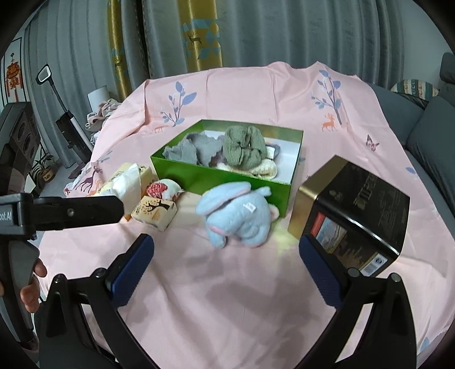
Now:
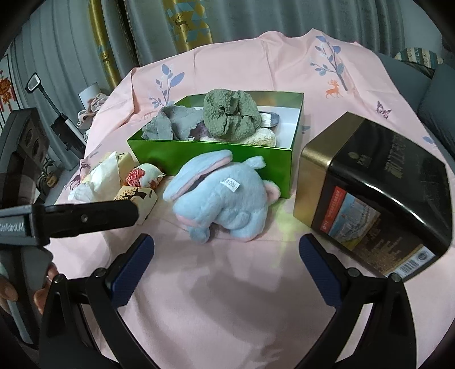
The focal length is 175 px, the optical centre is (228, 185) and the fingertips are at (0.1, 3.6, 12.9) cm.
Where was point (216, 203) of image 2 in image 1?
[239, 220]
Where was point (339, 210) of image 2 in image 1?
[320, 228]
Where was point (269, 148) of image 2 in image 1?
[274, 181]
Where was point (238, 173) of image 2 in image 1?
[254, 199]
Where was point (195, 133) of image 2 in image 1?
[214, 160]
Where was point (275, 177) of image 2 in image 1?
[275, 201]
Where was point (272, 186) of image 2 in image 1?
[274, 208]
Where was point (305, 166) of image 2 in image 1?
[300, 198]
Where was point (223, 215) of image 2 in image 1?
[242, 228]
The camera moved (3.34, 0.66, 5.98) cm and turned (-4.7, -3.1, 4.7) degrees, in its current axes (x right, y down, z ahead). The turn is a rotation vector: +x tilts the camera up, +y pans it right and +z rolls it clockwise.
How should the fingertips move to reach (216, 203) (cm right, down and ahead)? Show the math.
In image 1: (239, 220)
Lens distortion: small
Without the rotation = (239, 220) rotated by (4.7, 3.1, -4.7) degrees = (251, 204)
Parallax in x = 251 - 216 = 35 px
Pixels from centre = 251 - 228 = 23 px
Depth = (focal length · move right - pixels from centre · move ahead) / parallax = (175 · 3.34 - 23 · 5.98) / 35 = (584.5 - 137.54) / 35 = 446.96 / 35 = 12.8 cm
Right of the camera = (x - centre x) · depth / focal length = (216 - 228) · 12.8 / 175 = -0.9 cm
Down from the camera = (y - centre y) · depth / focal length = (203 - 185) · 12.8 / 175 = 1.3 cm
Offset = (right, down, depth) - fingertips = (-0.9, 1.3, 12.8) - (0.1, 3.6, 12.9) = (-1.0, -2.3, -0.1) cm
If I closed now, would that point be between the fingertips? no
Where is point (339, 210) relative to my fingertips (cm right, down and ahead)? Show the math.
In image 1: (320, 228)
Lens distortion: too large to triangulate
Depth ≈ 11.3 cm
Right of the camera ≈ 8.5 cm
Down from the camera ≈ 1.9 cm
Offset = (right, down, depth) - fingertips = (8.5, 1.9, 11.3) - (0.1, 3.6, 12.9) = (8.4, -1.7, -1.6) cm
If I closed now, would that point be between the fingertips? no
